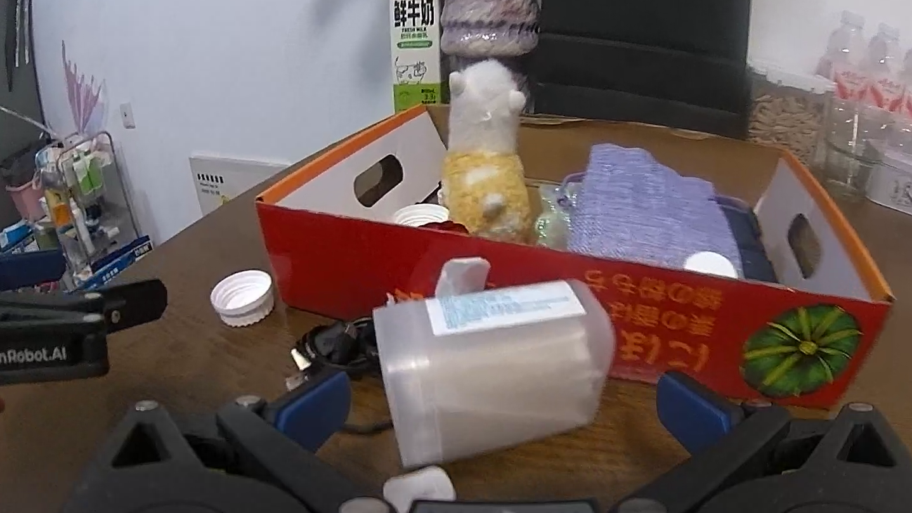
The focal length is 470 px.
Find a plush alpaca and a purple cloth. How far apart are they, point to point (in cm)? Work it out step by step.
Plush alpaca: at (482, 177), depth: about 30.0 cm
Purple cloth: at (651, 209), depth: about 26.0 cm
Gap in the image plane: about 10.0 cm
Depth gap = 30.0 - 26.0 = 4.0 cm
Total distance = sqrt(gap in the image plane^2 + depth gap^2) = sqrt(10.0^2 + 4.0^2) = 10.8 cm
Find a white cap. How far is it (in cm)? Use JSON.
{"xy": [243, 298], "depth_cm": 25.1}
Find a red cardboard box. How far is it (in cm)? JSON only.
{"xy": [663, 311], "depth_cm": 19.3}
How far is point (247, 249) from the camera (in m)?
0.34
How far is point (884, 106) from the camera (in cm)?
44.9
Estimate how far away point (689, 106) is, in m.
0.51
